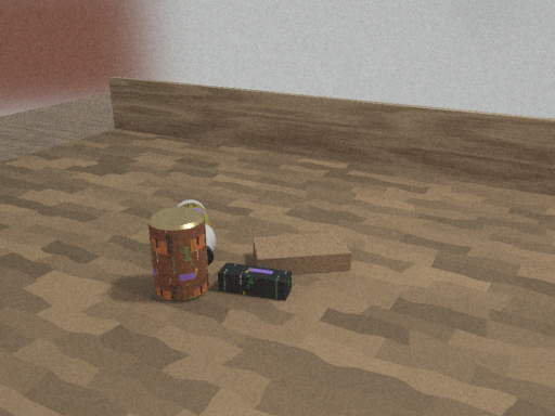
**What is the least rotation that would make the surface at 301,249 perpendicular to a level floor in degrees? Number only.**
90

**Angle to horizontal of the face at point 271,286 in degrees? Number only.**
89

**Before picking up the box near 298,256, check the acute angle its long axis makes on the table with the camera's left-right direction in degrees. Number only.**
7

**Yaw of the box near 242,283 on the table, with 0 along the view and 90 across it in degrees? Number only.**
73

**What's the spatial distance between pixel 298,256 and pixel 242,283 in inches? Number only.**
4

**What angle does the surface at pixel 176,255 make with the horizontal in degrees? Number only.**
90

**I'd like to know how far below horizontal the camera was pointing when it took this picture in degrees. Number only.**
22

